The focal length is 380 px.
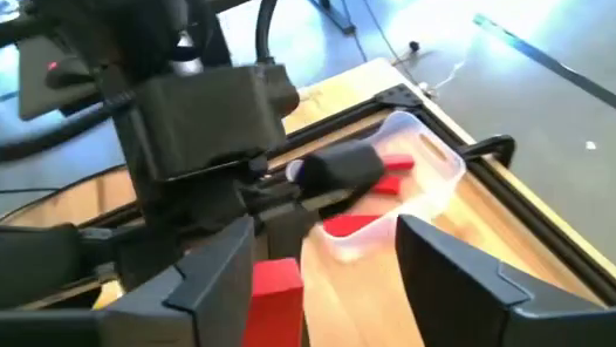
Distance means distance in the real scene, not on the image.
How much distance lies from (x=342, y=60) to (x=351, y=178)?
6.863ft

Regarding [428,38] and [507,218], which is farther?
[428,38]

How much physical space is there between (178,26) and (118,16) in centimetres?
3.2

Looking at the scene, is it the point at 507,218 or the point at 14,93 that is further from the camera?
the point at 14,93

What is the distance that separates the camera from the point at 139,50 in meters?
0.170

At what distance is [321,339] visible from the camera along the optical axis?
0.445 metres

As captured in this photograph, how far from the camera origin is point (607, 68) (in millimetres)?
1895

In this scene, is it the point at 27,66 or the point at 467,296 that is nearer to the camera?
the point at 467,296

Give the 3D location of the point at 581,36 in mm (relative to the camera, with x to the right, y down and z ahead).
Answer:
(1476, -739, 2078)

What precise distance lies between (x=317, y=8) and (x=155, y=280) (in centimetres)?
276.2

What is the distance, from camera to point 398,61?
7.090ft

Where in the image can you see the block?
(275, 297)

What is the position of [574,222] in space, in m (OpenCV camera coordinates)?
(0.979, 0.178, 1.428)

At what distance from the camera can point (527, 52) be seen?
2.066 metres

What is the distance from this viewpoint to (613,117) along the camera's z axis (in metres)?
1.701

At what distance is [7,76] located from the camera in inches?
103.22

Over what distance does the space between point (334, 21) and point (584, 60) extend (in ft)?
4.559

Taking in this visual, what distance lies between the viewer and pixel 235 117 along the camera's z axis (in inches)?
5.61
